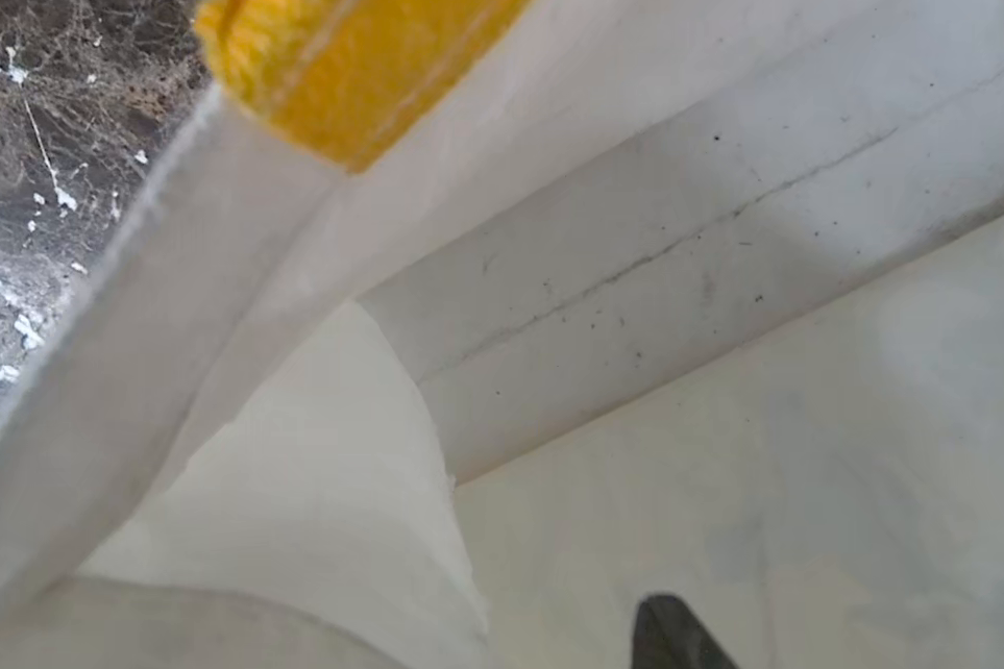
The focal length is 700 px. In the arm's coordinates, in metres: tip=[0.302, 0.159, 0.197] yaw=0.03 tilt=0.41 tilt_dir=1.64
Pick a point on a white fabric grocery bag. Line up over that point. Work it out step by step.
White fabric grocery bag: at (184, 654)
Where the gripper would land: (434, 346)
Gap right in the image ≈ -0.024 m
Gap up in the image ≈ 0.014 m, after correcting for the viewing angle (in raw pixels, the point is below the landing spot)
Image right, in the arm's axes = (cos(yaw), sin(yaw)) = (cos(0.03), sin(0.03)) = (1.000, 0.030)
Image up, in the arm's axes = (-sin(yaw), cos(yaw)) = (-0.030, 1.000)
Move = gap right × image right + gap up × image up = -0.024 × (1.000, 0.030) + 0.014 × (-0.030, 1.000) = (-0.024, 0.013) m
Target = tip + move = (0.302, 0.159) + (-0.024, 0.013) = (0.278, 0.172) m
Length of the move = √((-0.024)² + 0.013²) = 0.027 m
Lined up to begin with (within 0.02 m)? 0.027 ≥ 0.02, so no
